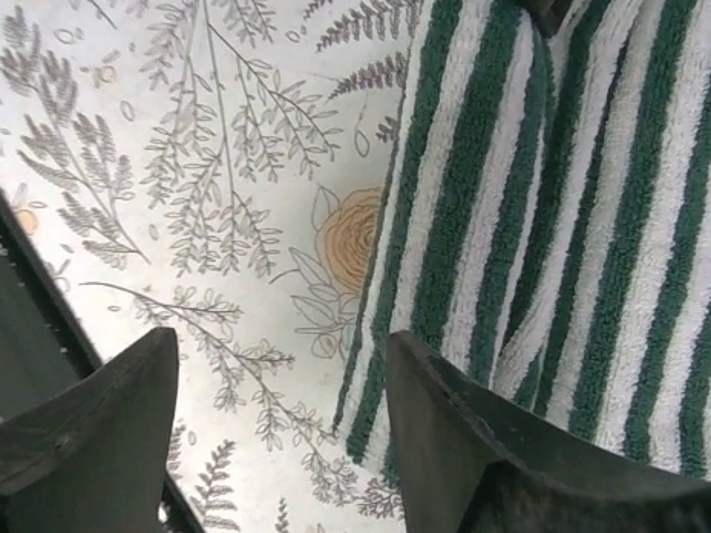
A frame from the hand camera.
Measure the surface at (658,343) to the surface at (135,39), straight line. A rough figure will do. Tell me briefly. Roughly 21cm.
Which is the far one, the surface at (446,481) or the surface at (112,232)? Tell me briefly. The surface at (112,232) is the more distant one.
Tell me the distance between the surface at (633,221) and the surface at (134,253). A rough figure will do. Tell me briefly. That's roughly 17cm.
Is the surface at (633,221) more remote from the camera than the surface at (134,253)? No
From the surface at (112,232), how far is the surface at (446,481)? A rough figure will do. Tell me briefly. Around 19cm.
Estimate depth: the surface at (302,426). A rough figure will do. Tell me briefly. Roughly 24cm.
Give me the range from the camera to the surface at (135,39). A rough figure will do. Tell me briefly. Roughly 24cm from the viewpoint.
